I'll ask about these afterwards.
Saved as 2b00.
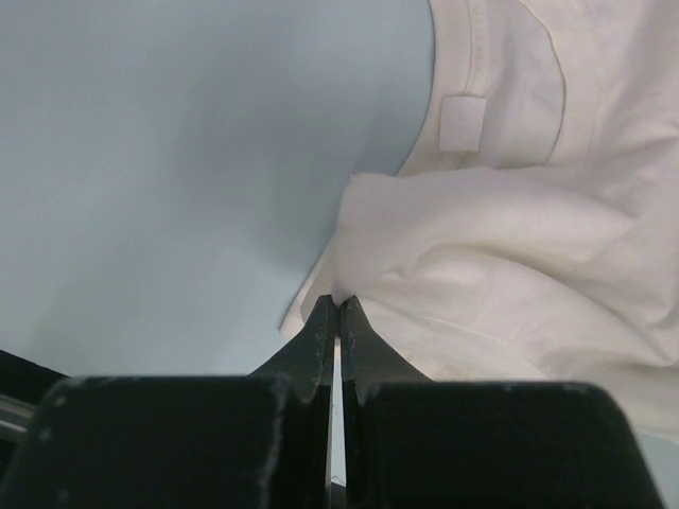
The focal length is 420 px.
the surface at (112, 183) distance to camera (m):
0.213
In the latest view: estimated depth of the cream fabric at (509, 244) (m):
0.224
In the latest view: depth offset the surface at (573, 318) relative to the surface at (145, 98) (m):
0.054
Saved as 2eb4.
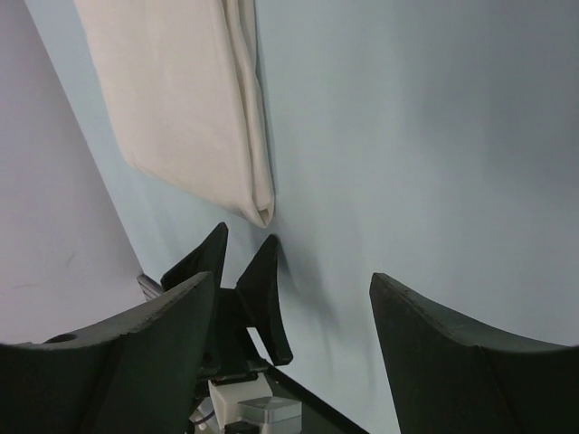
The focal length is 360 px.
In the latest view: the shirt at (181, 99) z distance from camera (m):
0.345
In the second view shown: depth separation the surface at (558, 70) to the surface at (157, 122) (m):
0.237
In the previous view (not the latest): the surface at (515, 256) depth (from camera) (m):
0.233
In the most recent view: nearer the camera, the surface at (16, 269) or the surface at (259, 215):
surface at (259, 215)
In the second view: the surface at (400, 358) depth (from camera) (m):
0.107
